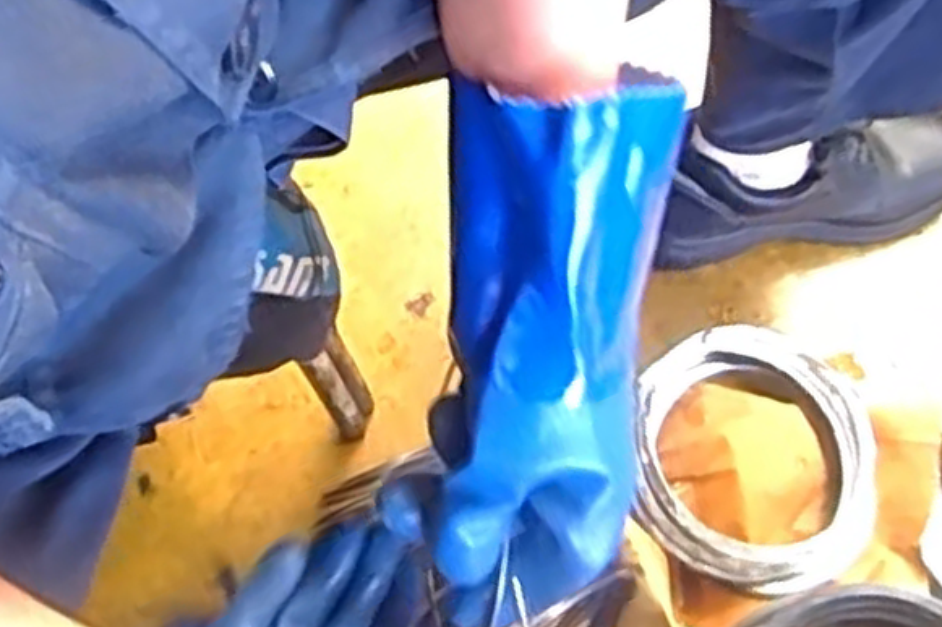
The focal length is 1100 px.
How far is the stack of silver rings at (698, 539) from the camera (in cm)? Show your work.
Opposite edges: (756, 327), (756, 596)
True size ≈ 18.1 cm
Size in the image = 596 − 327 = 269 px
Depth = focal length × true size ÷ size in the image = 1100 × 18.1 ÷ 269 = 74.0 cm
